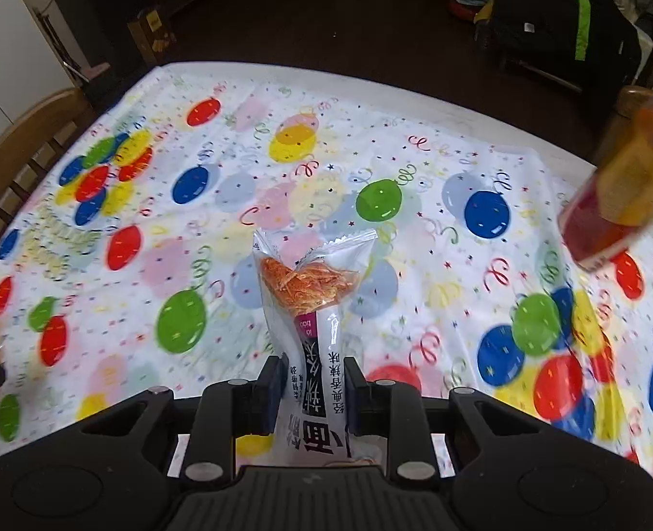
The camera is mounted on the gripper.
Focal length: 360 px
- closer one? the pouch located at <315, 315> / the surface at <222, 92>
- The pouch located at <315, 315>.
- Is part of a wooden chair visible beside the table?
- Yes, on the left.
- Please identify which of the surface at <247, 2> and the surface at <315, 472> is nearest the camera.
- The surface at <315, 472>.
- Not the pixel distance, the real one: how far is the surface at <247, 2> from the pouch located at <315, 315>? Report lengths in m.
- Roughly 2.717 m.
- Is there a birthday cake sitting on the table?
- No, there's no cake.
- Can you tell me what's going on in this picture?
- A black gripper is holding a clear and white snack packet with orange-brown contents over a table covered with a balloon-patterned tablecloth.
